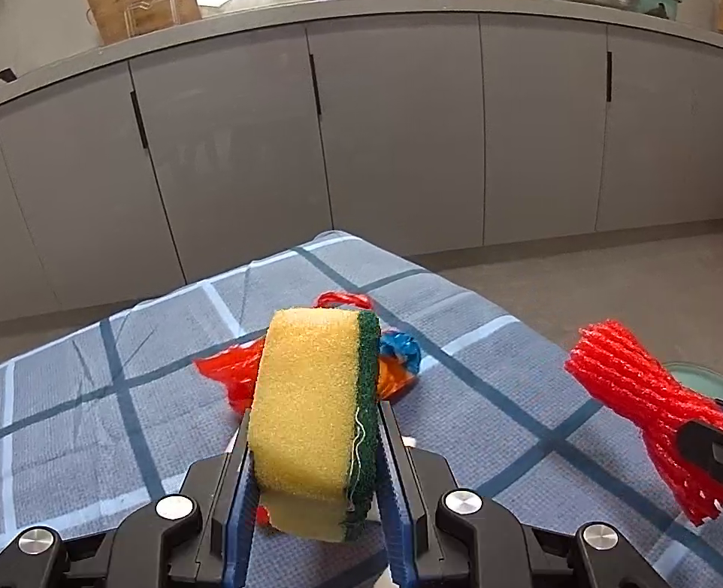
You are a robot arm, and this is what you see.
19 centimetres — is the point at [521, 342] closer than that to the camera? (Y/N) N
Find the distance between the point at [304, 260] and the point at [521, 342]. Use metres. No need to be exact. 0.23 metres
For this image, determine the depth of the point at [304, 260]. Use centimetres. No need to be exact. 46 centimetres
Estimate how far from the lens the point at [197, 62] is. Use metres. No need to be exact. 0.93 metres
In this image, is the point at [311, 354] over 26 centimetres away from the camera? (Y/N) N
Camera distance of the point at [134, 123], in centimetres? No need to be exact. 97 centimetres
